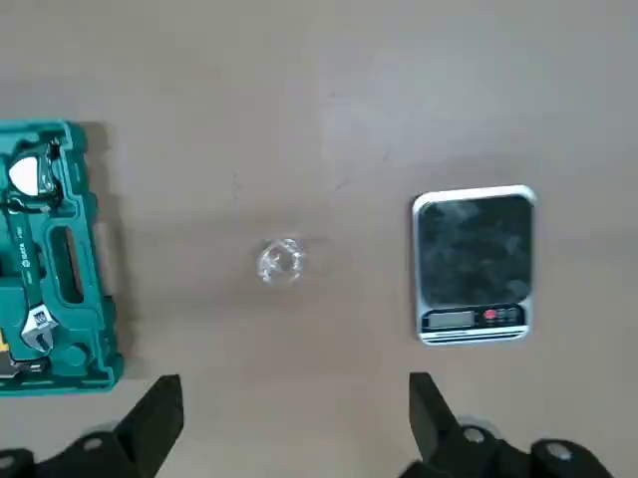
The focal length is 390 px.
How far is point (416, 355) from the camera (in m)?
0.53
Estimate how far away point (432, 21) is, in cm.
44.3
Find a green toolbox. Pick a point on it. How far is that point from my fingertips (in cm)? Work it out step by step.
Where the fingertips would meet: pixel (299, 375), depth: about 15.6 cm
Green toolbox: pixel (58, 348), depth: about 47.6 cm
Ahead = object depth - fingertip depth = 47.6 - 15.6 = 32.0 cm
Right of the fingertips: about -31.8 cm
Down from the fingertips: about 7.9 cm
Straight-line distance = sqrt(ahead^2 + right^2 + down^2) = sqrt(32.0^2 + (-31.8)^2 + 7.9^2) = 45.8 cm
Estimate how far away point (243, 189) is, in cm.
48.8
